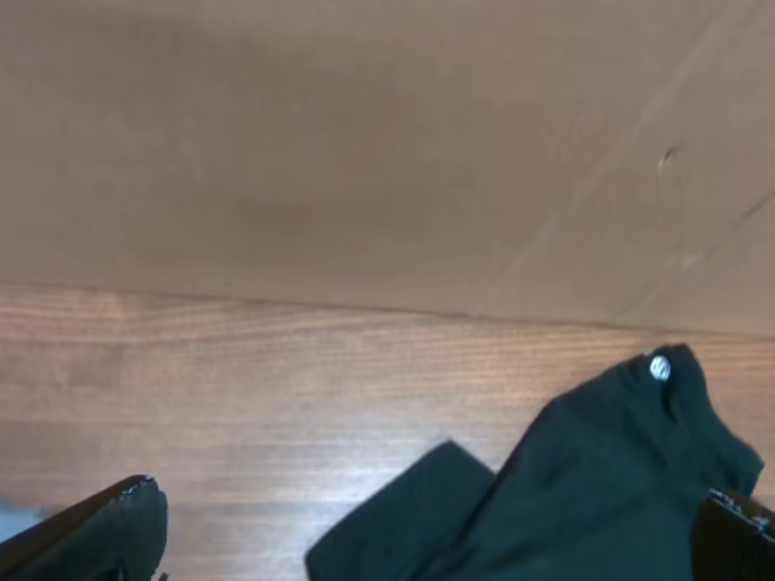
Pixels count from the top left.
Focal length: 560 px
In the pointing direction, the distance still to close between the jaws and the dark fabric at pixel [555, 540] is 24.8cm.
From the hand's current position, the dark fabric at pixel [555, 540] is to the right.
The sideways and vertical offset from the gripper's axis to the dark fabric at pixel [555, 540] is 9.7cm to the right and 28.7cm down.
